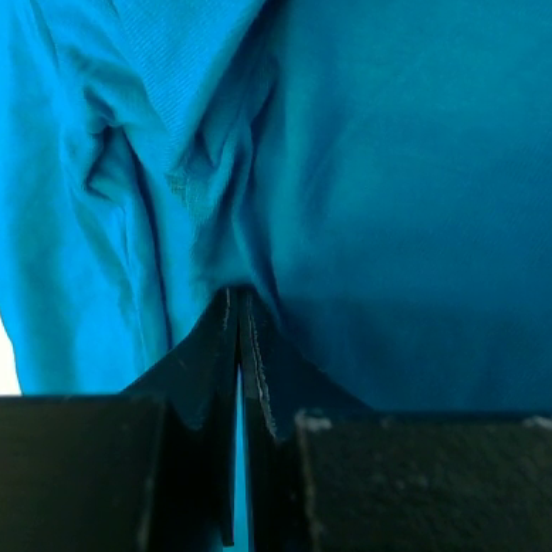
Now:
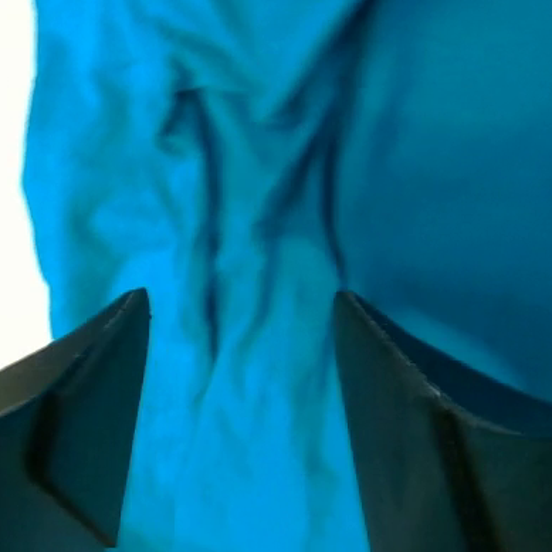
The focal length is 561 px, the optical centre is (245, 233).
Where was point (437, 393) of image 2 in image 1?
on the gripper
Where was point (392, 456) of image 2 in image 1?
on the gripper
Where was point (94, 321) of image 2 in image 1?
on the gripper
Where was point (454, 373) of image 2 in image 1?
on the gripper
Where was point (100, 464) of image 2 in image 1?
on the gripper
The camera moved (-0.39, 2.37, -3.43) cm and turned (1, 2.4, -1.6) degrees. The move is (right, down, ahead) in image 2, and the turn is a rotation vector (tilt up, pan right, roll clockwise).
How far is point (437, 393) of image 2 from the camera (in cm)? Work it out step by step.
Same point in image 1: it moves with the camera, so can't triangulate
Depth by eye ≈ 7.8 cm
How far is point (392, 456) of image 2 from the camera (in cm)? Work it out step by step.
Same point in image 1: it moves with the camera, so can't triangulate
Depth by eye ≈ 9.2 cm
